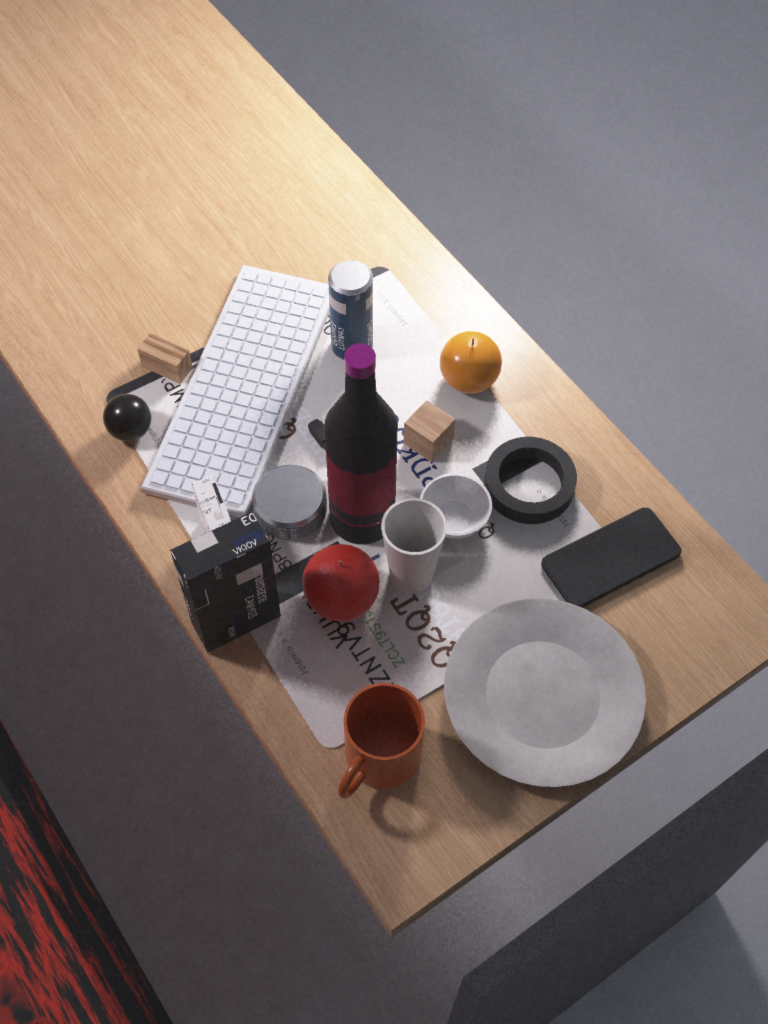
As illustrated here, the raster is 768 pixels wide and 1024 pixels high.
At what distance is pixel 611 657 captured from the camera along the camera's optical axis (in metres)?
1.321

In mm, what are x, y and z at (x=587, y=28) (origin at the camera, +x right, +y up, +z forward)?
(517, 1229, 3110)

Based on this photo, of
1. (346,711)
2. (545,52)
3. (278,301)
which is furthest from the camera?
(545,52)

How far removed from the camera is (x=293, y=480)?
55.34 inches

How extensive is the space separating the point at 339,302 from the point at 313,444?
17.2 cm

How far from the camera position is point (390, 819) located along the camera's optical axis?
1244 millimetres

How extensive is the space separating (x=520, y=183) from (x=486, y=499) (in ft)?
5.317

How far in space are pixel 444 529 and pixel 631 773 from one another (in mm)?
1000

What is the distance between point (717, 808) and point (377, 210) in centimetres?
99.2

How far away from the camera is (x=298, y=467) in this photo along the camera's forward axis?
4.642ft

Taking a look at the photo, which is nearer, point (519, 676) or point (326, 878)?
point (519, 676)

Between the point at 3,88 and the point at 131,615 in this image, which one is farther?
the point at 131,615

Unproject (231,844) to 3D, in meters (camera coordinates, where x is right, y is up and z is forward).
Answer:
(-0.255, -0.556, 2.046)

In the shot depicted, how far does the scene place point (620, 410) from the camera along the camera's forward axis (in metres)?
2.505

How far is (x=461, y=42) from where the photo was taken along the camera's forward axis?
307.9cm

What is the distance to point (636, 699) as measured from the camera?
129.3cm

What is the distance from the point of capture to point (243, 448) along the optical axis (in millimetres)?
1453
